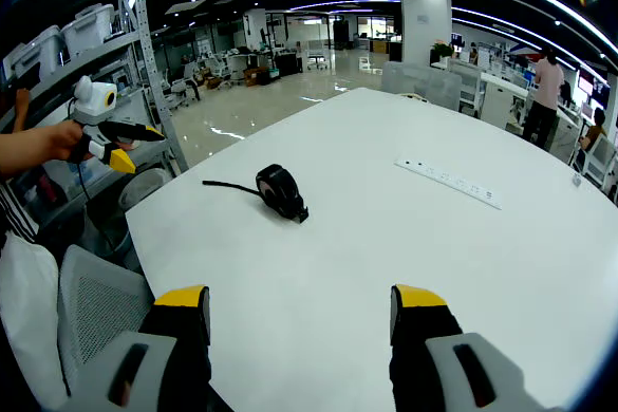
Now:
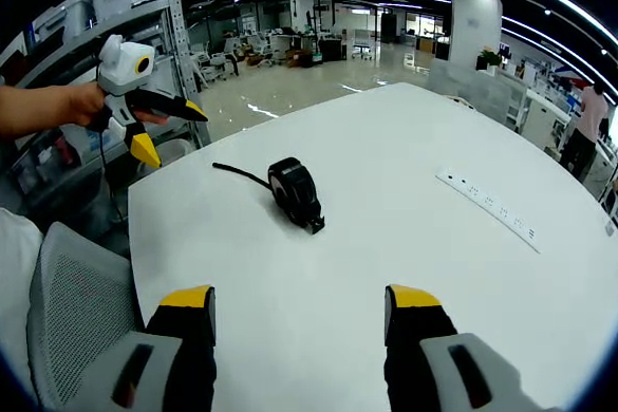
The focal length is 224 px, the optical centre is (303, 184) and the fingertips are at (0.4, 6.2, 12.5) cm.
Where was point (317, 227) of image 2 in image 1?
[302, 217]
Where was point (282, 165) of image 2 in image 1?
[268, 170]
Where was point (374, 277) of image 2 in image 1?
[361, 261]
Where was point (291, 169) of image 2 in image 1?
[275, 173]
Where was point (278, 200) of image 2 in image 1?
[267, 200]
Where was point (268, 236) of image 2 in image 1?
[261, 233]
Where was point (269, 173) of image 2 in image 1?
[257, 179]
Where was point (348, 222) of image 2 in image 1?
[330, 214]
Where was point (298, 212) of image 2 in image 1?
[286, 207]
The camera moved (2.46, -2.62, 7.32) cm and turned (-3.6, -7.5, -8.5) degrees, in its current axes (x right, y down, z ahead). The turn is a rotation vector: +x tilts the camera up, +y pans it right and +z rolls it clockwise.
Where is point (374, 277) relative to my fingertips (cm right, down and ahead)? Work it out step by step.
Match in image 1: (361, 261)
Lens distortion: too large to triangulate
Estimated depth ≈ 26.2 cm
Right of the camera ≈ 9.2 cm
Down from the camera ≈ 12.1 cm
From the fingertips = (right, down, depth) − fingertips = (9.2, 12.1, 26.2) − (0.4, 6.2, 12.5) = (8.8, 5.9, 13.7) cm
Between the fingers? no
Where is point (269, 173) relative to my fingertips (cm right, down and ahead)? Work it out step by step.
Match in image 1: (257, 179)
Lens distortion: small
With the camera's turn undone = (257, 179) rotated by (3.6, 7.5, 8.5) degrees = (289, 161)
Parallax in x = 289 − 269 = 20 px
Pixels from centre = 289 − 303 = -14 px
Depth = (focal length × move right − pixels from centre × move ahead) / parallax = (224 × 2.46 − (-14) × 7.32) / 20 = (551.04 − (-102.48)) / 20 = 653.52 / 20 = 32.7 cm
Right of the camera = (x − centre x) × depth / focal length = (269 − 303) × 32.7 / 224 = -5.0 cm
Down from the camera = (y − centre y) × depth / focal length = (173 − 184) × 32.7 / 224 = -1.6 cm
From the fingertips = (right, down, depth) − fingertips = (-5.0, -1.6, 32.7) − (0.4, 6.2, 12.5) = (-5.4, -7.8, 20.2) cm
Between the fingers? no
